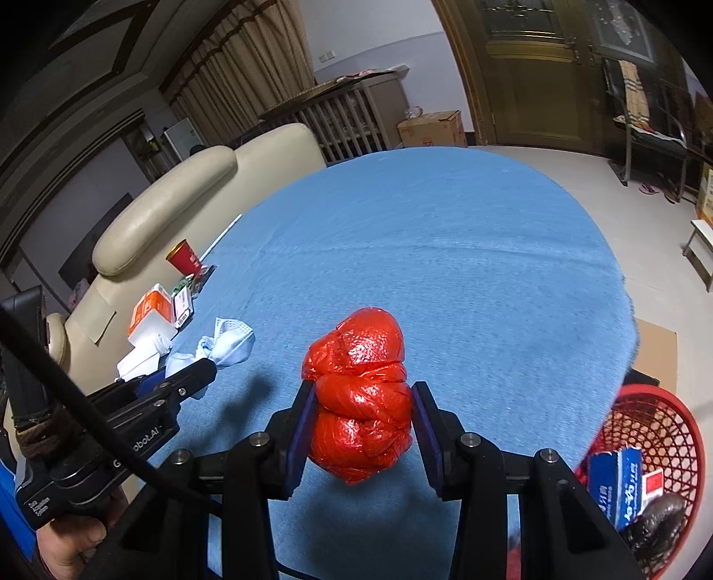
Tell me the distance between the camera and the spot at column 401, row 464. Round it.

I'd estimate 0.17 m.

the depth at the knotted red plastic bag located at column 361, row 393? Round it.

I'd estimate 0.10 m.

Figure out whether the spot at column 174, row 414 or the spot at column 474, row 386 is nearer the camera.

The spot at column 174, row 414, it seems.

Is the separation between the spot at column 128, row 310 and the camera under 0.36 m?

no

